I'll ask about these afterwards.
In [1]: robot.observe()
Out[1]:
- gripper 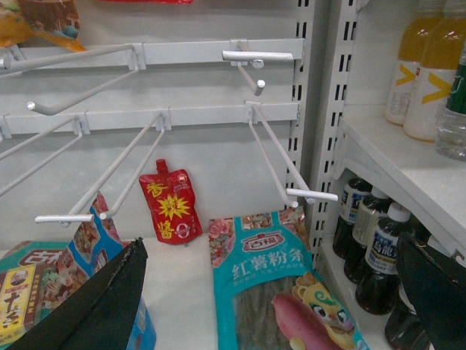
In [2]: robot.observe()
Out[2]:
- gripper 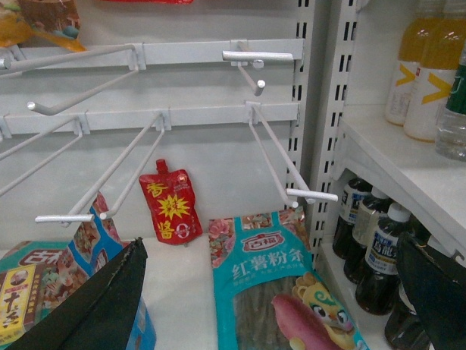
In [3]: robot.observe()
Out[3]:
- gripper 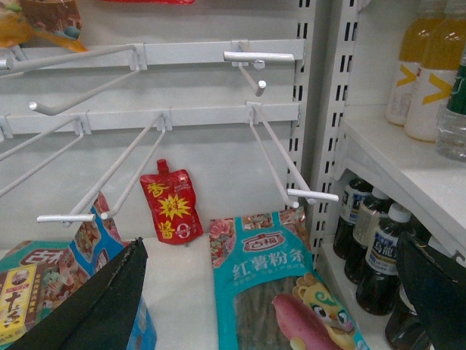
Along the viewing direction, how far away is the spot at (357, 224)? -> ~54.5 cm
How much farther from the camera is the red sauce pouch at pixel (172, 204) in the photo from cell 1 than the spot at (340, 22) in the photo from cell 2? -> 10.4 cm
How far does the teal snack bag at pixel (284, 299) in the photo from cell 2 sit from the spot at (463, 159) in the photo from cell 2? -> ~30.4 cm
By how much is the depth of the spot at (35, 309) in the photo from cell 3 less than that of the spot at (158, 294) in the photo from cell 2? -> 9.5 cm
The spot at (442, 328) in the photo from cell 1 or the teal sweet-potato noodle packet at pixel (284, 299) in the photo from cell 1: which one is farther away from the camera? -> the teal sweet-potato noodle packet at pixel (284, 299) in the photo from cell 1
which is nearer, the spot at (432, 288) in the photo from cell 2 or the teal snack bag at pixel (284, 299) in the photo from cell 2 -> the spot at (432, 288) in the photo from cell 2
